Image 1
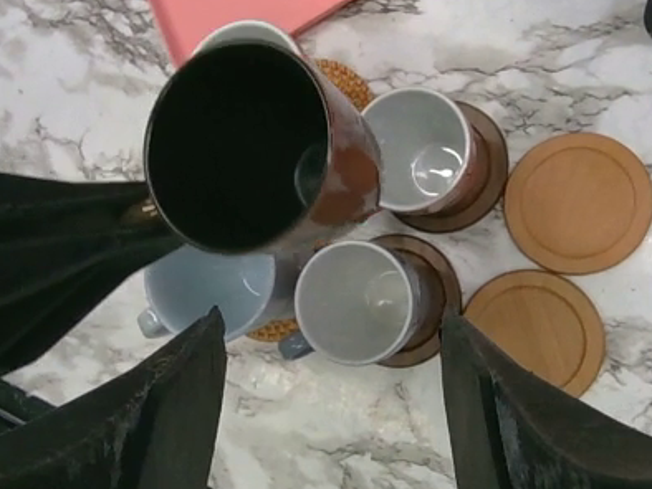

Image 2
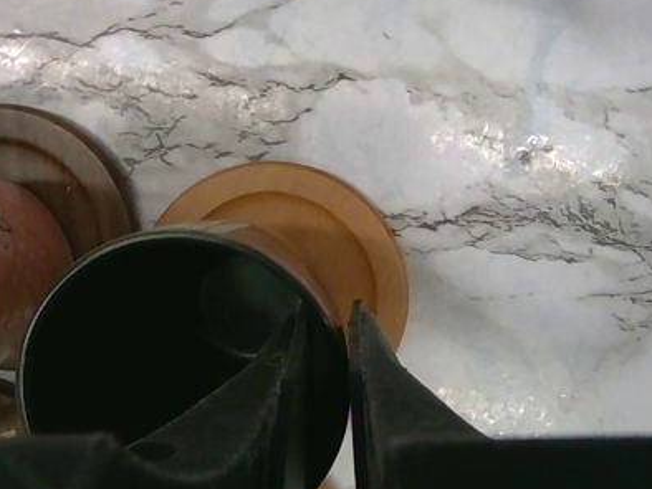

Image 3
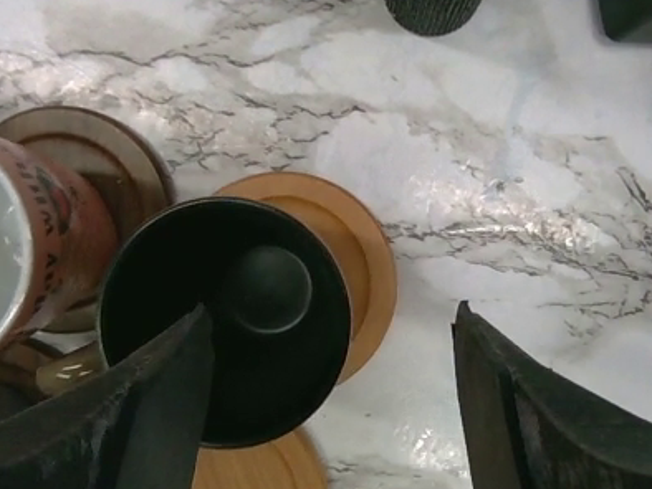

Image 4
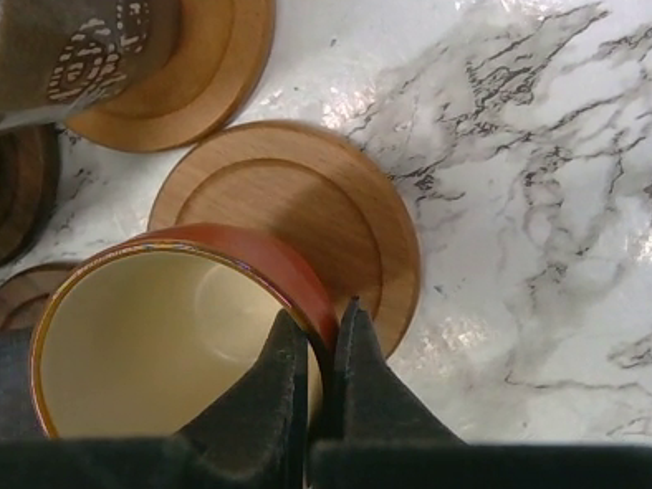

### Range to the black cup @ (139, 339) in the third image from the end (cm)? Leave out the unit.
17.8

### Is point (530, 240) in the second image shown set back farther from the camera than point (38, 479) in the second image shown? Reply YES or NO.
YES.

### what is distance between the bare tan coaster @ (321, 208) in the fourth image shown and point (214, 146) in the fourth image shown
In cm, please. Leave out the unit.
3.9

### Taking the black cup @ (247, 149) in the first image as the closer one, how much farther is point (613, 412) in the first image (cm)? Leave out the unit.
13.9

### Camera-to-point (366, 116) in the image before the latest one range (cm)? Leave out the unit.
25.8

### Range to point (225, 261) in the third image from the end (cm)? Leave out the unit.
21.0

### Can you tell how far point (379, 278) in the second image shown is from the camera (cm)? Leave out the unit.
21.2

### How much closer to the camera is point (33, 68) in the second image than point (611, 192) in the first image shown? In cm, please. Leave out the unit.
17.3

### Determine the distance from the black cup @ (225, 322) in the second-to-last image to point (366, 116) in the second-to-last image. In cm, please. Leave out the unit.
9.7

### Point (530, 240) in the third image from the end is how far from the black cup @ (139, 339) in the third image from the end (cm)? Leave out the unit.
12.6

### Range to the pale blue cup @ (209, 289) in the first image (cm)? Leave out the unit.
42.4

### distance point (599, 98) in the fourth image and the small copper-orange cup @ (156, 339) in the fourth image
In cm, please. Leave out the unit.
13.4

